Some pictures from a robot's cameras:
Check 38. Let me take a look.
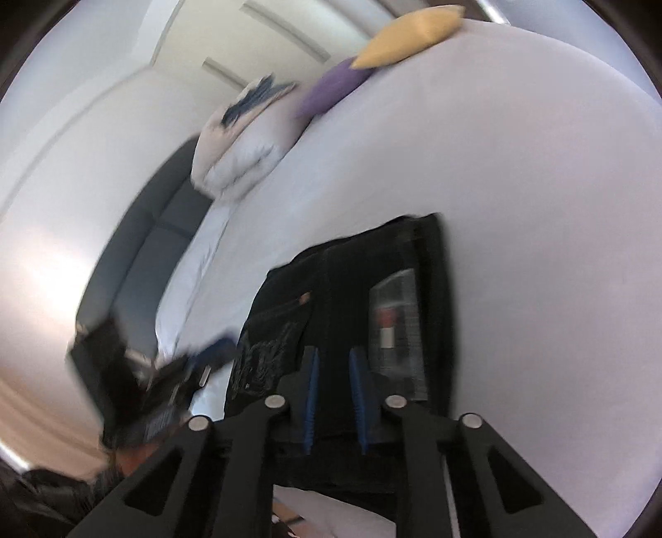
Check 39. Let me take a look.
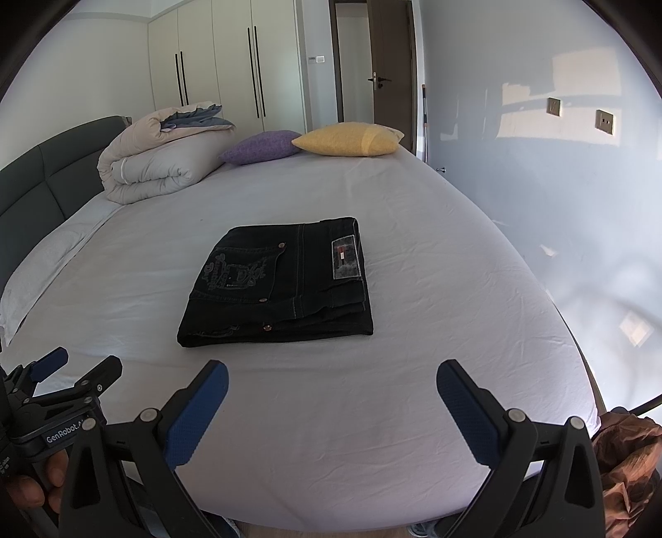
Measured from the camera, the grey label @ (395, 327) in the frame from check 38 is 0.171 m away.
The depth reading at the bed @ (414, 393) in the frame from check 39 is 0.228 m.
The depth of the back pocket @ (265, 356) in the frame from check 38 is 0.249 m.
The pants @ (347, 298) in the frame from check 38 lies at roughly 0.216 m from the camera.
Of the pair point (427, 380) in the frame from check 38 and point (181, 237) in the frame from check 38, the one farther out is point (181, 237) in the frame from check 38.
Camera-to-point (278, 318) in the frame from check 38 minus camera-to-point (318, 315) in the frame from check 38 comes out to 0.039 m.
